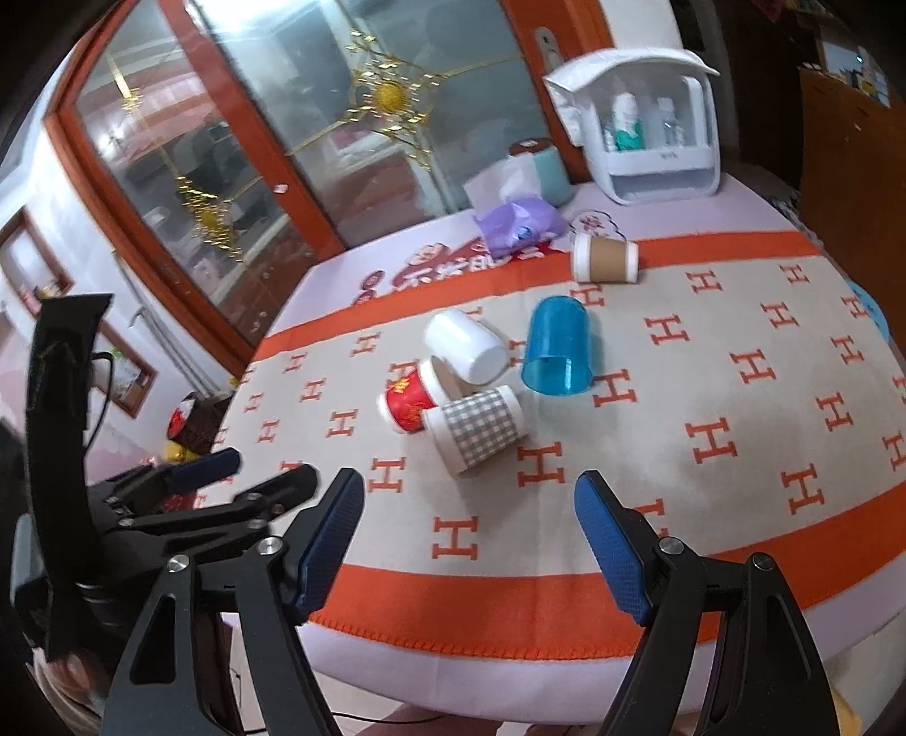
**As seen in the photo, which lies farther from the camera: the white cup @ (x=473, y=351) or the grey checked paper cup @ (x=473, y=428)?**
the white cup

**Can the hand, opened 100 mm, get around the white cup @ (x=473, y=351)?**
yes

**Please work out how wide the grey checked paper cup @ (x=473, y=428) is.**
61 mm

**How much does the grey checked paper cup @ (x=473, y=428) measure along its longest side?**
87 mm

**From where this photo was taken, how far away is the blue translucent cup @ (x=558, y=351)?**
334 mm

